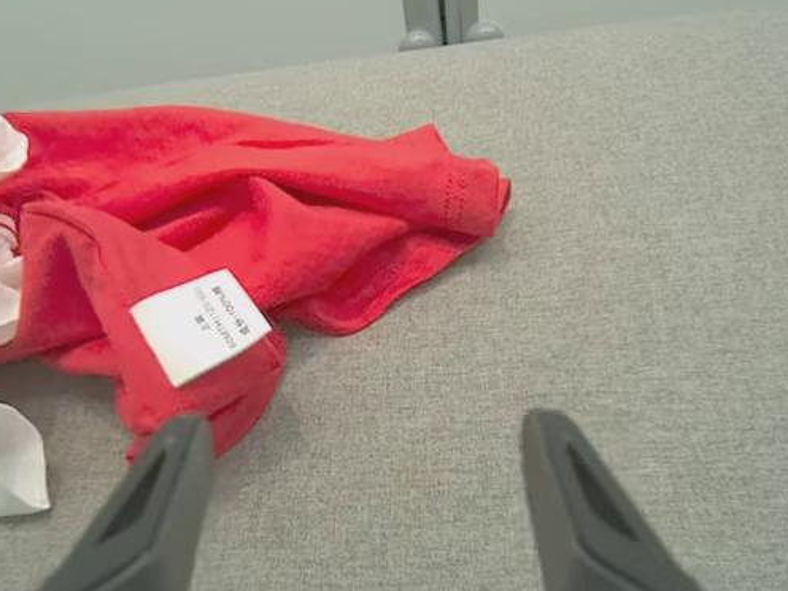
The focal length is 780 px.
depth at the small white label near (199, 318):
22 centimeters
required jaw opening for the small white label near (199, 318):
3 centimeters
